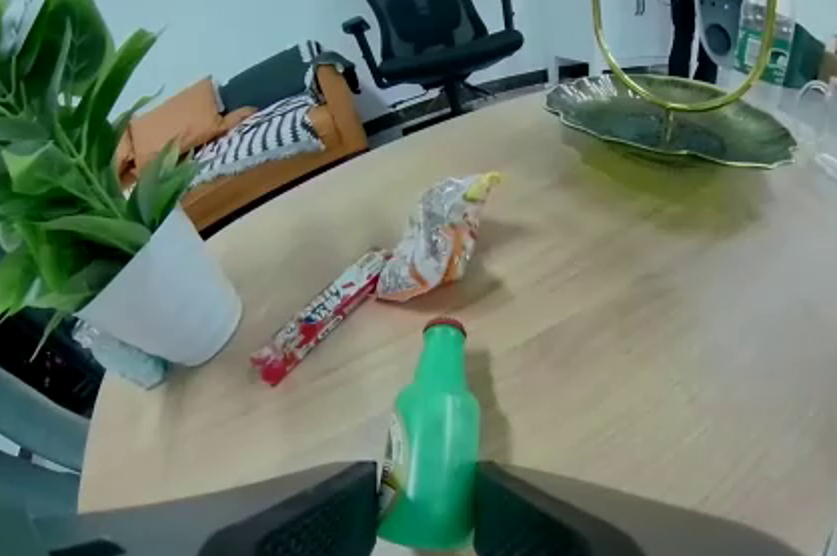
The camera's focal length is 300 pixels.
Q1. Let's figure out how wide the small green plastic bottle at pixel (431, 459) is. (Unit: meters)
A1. 0.033

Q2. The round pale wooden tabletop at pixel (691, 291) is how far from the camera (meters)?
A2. 0.144

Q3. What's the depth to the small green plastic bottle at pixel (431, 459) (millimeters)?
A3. 99

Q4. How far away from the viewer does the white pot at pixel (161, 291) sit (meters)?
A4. 0.154

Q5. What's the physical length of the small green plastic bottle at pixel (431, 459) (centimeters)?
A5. 8.7

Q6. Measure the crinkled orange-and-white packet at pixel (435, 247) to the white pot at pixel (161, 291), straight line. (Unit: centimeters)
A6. 17.4

